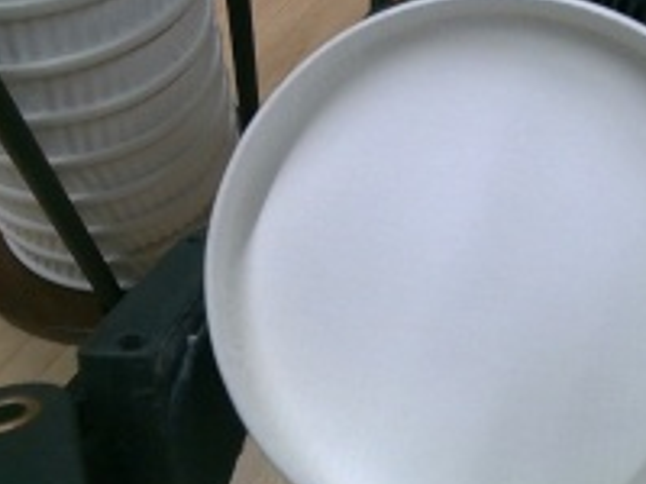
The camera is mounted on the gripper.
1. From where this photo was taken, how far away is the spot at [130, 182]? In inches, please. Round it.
Somewhere near 7 in.
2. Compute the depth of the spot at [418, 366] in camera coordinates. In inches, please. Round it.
Somewhere near 3 in.
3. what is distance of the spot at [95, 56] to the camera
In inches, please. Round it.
About 6 in.
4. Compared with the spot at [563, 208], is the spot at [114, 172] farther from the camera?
Yes.
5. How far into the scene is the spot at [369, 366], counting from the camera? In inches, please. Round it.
It's roughly 3 in from the lens.
